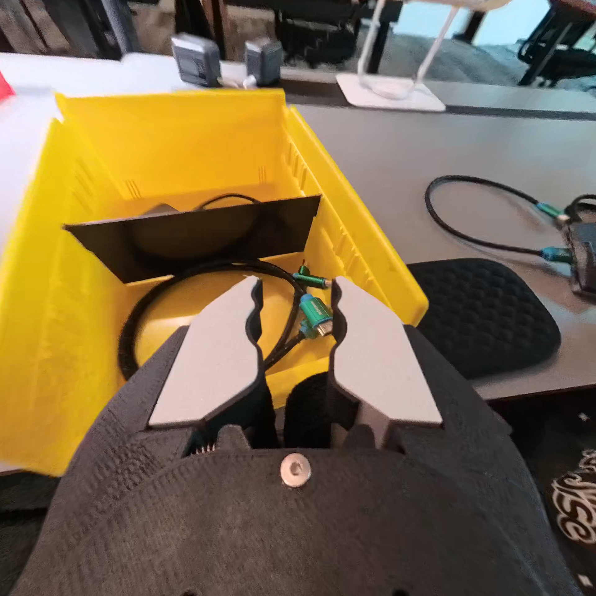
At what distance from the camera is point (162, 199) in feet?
1.00

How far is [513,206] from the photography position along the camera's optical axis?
38.2 centimetres

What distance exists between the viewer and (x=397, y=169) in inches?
15.95

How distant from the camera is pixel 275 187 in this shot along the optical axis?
33.6 cm

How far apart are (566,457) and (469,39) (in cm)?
576.5

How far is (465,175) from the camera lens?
41.7 centimetres

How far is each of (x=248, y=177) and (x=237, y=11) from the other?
4.59m

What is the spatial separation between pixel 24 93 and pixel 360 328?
70.4 centimetres

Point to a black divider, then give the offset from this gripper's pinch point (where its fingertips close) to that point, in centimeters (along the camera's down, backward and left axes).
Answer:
(193,235), offset (-4.4, -7.3, 9.0)

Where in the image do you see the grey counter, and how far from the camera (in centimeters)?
[435,155], 44.3 centimeters

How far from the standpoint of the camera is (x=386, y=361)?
0.08 metres

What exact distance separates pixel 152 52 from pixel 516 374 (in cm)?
337.4

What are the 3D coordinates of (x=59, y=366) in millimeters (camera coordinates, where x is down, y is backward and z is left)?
(38, -141, 135)

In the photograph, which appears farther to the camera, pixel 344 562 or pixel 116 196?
pixel 116 196

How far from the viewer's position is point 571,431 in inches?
9.97

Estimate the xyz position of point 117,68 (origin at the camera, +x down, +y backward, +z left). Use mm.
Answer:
(-467, -508, 367)

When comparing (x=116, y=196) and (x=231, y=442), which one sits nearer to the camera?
(x=231, y=442)

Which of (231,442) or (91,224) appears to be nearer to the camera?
(231,442)

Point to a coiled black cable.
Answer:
[135, 322]

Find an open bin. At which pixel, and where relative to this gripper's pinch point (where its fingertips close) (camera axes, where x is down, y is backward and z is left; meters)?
(200, 155), offset (-0.155, -0.145, 0.112)

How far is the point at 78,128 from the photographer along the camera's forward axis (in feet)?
0.77
